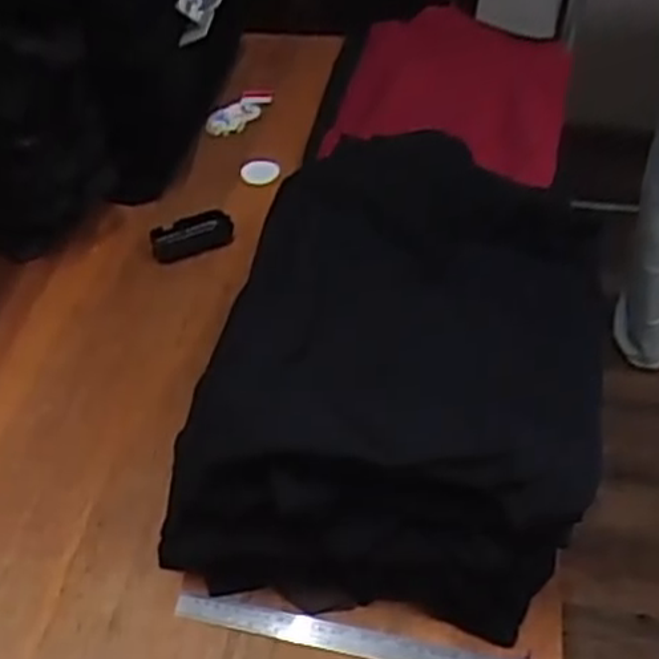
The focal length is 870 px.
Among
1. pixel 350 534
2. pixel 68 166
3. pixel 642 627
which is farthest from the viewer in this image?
pixel 642 627

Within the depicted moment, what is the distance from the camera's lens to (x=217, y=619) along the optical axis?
2.579 ft

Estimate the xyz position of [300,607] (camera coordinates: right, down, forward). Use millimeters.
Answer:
(-26, 265, 802)

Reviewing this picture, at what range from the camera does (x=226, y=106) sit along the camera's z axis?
1.48 metres

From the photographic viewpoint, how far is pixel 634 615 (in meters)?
1.72

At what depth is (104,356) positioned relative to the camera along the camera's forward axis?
1054 mm

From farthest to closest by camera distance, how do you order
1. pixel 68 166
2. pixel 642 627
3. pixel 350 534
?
pixel 642 627 > pixel 68 166 > pixel 350 534

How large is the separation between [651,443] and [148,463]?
1461mm

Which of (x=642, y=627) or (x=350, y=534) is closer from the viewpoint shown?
(x=350, y=534)

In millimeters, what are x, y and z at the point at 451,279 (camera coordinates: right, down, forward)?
(133, -51, 1055)

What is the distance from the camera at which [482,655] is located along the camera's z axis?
0.78 metres

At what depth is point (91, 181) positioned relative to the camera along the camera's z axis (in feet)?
3.69

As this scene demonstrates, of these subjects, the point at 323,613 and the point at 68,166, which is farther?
the point at 68,166

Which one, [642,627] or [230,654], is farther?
[642,627]

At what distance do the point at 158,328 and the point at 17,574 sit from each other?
15.53 inches

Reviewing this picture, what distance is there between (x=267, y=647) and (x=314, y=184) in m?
0.59

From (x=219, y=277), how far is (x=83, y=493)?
1.192 ft

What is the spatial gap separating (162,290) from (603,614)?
43.68 inches

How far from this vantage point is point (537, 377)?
0.86m

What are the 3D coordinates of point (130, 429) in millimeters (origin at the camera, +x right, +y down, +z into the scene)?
(-231, 116, 986)

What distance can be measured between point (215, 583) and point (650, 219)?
1.57 meters

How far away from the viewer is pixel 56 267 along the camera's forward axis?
115.6cm

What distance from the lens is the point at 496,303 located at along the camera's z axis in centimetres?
105.1
